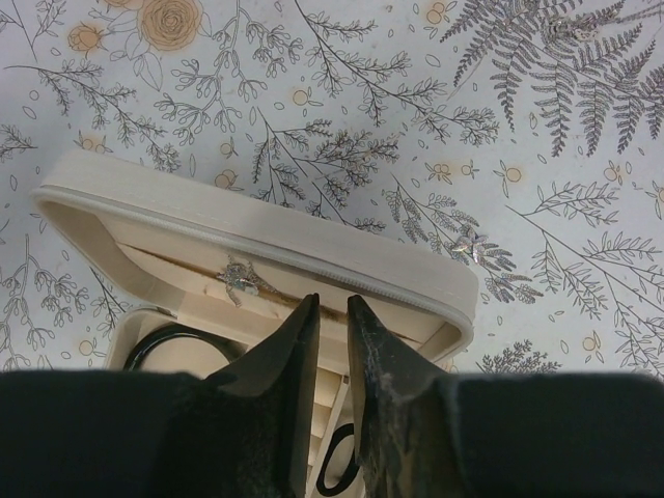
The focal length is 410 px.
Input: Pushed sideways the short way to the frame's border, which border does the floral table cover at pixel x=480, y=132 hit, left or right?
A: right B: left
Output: A
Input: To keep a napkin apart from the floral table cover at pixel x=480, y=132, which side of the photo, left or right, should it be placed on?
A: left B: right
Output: A
